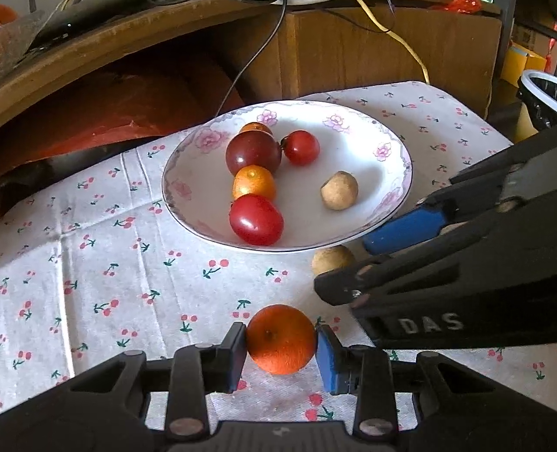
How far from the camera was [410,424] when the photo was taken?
0.128 m

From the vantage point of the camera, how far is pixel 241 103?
0.407 m

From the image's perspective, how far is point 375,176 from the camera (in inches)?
9.37

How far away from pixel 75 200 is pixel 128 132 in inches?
3.30

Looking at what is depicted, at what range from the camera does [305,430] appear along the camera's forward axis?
0.054 meters

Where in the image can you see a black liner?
(556,98)

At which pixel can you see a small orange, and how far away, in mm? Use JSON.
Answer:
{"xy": [281, 339], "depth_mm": 139}

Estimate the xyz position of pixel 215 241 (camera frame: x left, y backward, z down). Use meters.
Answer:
(0.035, -0.177, 0.009)

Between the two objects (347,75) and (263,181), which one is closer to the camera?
(263,181)

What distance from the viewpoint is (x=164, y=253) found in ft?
0.713

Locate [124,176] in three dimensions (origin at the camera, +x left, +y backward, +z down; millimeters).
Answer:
(144, -277, -49)

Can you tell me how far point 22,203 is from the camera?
0.894 ft

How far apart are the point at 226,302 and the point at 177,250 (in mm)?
57

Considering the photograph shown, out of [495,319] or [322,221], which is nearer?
[495,319]

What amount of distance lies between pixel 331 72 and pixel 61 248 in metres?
0.327

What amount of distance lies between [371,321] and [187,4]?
0.265m

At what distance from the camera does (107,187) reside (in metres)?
0.272

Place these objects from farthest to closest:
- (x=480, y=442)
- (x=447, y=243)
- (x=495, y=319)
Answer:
1. (x=447, y=243)
2. (x=495, y=319)
3. (x=480, y=442)

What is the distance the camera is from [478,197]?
0.128 metres
